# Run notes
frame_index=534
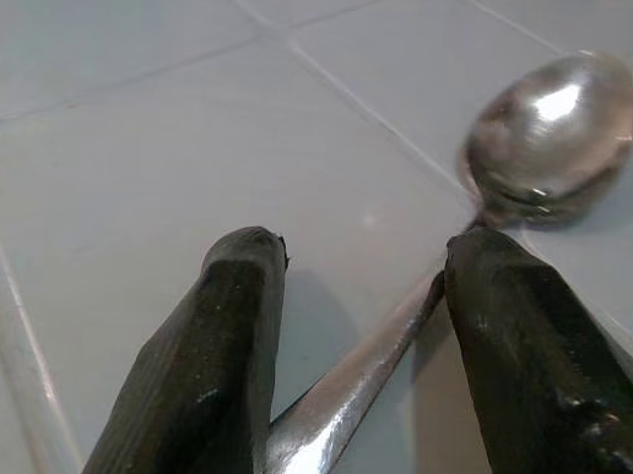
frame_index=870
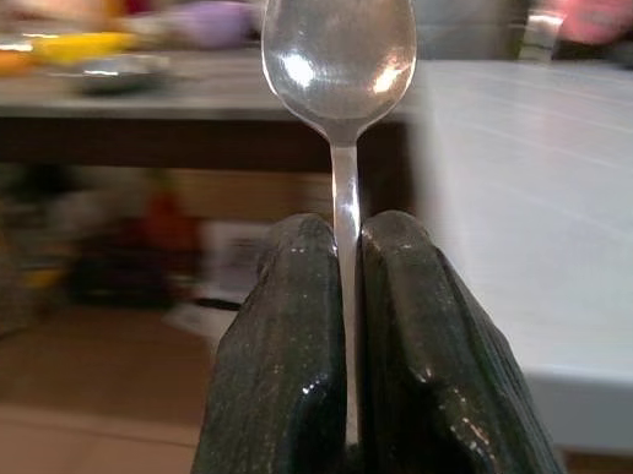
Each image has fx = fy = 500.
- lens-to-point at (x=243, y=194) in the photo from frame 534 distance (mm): 129
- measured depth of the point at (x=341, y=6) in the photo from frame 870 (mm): 120
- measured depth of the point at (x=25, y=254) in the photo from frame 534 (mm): 110
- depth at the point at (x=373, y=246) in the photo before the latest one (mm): 117
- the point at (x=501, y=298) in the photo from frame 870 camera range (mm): 227
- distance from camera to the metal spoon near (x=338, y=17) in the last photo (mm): 120
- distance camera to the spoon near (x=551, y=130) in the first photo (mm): 123
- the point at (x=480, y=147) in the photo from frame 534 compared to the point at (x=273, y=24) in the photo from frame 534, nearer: point at (x=480, y=147) in the photo from frame 534
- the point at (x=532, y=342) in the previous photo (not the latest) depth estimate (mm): 65
